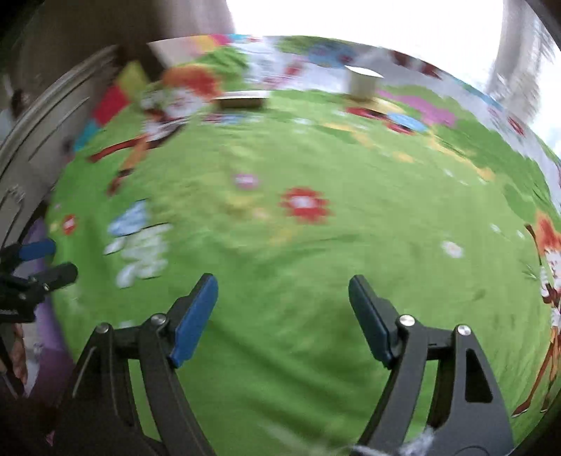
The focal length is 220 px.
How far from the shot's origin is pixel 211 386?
9.5 cm

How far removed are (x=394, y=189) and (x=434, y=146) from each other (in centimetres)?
11.3

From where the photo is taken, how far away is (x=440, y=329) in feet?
0.209

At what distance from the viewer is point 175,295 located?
13.1 centimetres

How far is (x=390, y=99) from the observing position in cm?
27.3

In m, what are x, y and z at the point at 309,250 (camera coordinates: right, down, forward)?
(0.018, 0.020, 0.143)

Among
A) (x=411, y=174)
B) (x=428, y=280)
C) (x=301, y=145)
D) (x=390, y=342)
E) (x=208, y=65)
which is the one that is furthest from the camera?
(x=208, y=65)

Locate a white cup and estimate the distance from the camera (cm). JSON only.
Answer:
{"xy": [363, 82], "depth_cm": 24.7}

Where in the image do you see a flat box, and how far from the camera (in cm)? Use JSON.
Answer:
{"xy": [242, 100], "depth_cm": 27.0}

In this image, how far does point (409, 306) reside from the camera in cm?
11.3

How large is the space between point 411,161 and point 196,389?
26.5cm

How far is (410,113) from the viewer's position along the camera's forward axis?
24.8cm

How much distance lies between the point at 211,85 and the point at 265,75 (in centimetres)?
10.3

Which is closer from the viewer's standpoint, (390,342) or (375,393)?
(390,342)

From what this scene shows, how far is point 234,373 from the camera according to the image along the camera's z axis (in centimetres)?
10.0

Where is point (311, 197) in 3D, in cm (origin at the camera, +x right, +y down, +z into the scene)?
(2.3, -1.8, 16.9)

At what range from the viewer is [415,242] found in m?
0.138

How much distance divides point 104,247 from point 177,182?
10.4cm

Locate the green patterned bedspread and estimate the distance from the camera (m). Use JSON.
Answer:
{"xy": [315, 245], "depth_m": 0.145}

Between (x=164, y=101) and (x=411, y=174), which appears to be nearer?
(x=411, y=174)
